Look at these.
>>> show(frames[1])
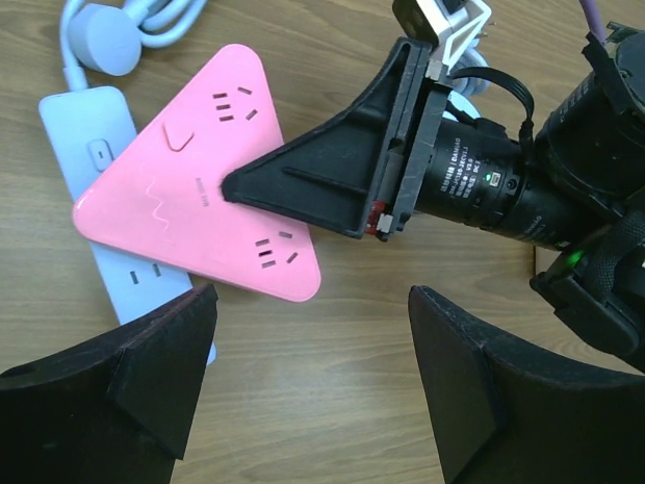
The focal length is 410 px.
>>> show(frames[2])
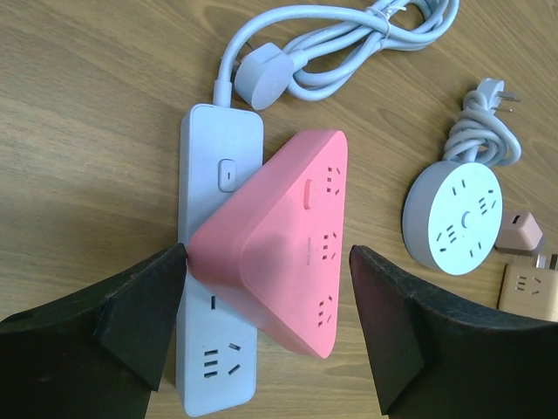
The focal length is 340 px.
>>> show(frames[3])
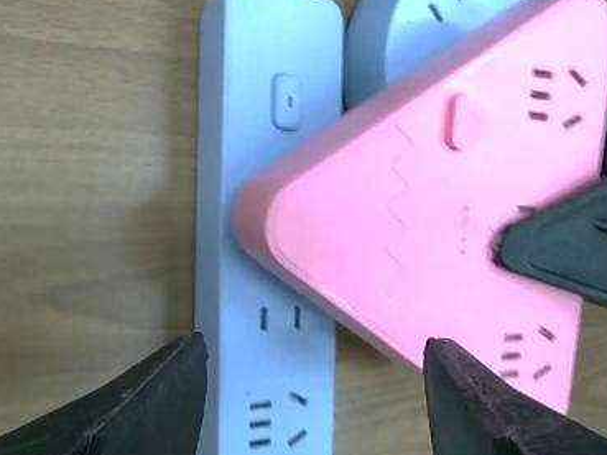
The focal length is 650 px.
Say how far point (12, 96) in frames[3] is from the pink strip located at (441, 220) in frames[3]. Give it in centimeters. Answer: Straight-line distance, point (12, 96) in frames[3] to the pink strip located at (441, 220) in frames[3]: 13.3cm.
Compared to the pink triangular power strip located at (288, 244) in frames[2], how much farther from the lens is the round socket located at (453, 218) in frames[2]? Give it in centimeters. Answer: The extra depth of the round socket located at (453, 218) in frames[2] over the pink triangular power strip located at (288, 244) in frames[2] is 11.4cm.
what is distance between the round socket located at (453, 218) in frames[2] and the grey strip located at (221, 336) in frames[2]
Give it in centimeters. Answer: The distance of the round socket located at (453, 218) in frames[2] from the grey strip located at (221, 336) in frames[2] is about 21.4cm.
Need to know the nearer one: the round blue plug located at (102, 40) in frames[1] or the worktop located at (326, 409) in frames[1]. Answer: Between the worktop located at (326, 409) in frames[1] and the round blue plug located at (102, 40) in frames[1], the nearer to the camera turns out to be the round blue plug.
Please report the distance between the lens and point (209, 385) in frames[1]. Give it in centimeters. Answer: Judging by eye, point (209, 385) in frames[1] is 27.1cm from the camera.
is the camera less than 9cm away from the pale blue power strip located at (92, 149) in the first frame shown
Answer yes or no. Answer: no
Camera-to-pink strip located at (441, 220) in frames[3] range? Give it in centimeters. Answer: The distance from the camera to the pink strip located at (441, 220) in frames[3] is 19.3cm.
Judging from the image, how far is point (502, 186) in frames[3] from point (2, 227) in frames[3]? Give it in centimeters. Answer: The segment joining point (502, 186) in frames[3] and point (2, 227) in frames[3] has a length of 15.2cm.
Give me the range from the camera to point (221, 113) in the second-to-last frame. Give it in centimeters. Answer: Measured from the camera, point (221, 113) in the second-to-last frame is 18.1cm away.
